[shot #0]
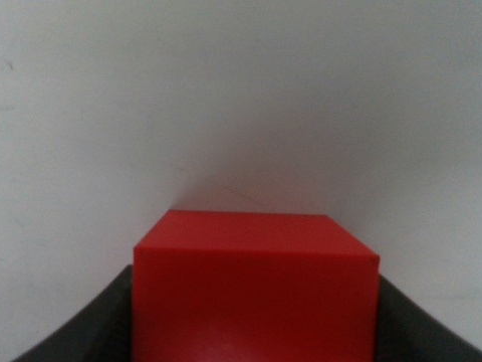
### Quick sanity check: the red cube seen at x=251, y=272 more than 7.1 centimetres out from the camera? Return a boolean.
true

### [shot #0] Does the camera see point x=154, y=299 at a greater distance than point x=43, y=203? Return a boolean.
false

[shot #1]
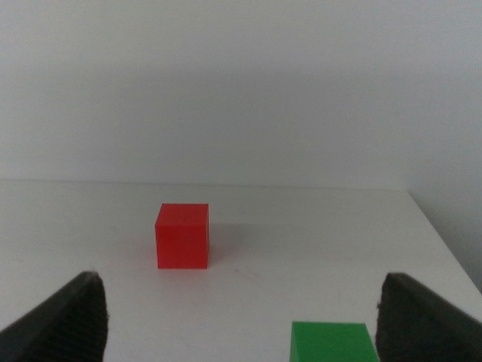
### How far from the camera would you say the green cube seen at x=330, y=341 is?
28.4 centimetres

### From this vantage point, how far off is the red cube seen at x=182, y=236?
43.5 centimetres

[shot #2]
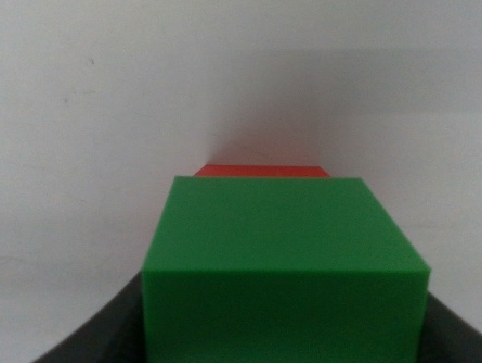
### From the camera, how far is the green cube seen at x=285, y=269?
8.2 centimetres

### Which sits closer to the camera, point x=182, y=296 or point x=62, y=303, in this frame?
point x=182, y=296

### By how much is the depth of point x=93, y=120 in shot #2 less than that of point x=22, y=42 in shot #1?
38.0 centimetres

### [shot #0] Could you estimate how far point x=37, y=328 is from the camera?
13.4 centimetres

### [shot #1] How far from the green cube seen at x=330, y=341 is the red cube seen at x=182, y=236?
19.3 centimetres

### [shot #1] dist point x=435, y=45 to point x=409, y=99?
7.0 centimetres

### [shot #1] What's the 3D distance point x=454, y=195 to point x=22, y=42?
61.6 centimetres

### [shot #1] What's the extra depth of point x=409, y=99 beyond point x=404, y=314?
49.5 centimetres

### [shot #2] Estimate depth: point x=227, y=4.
19.5 centimetres

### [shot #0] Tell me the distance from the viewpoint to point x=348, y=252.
9.6 centimetres

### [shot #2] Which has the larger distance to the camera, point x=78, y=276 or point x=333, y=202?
point x=78, y=276

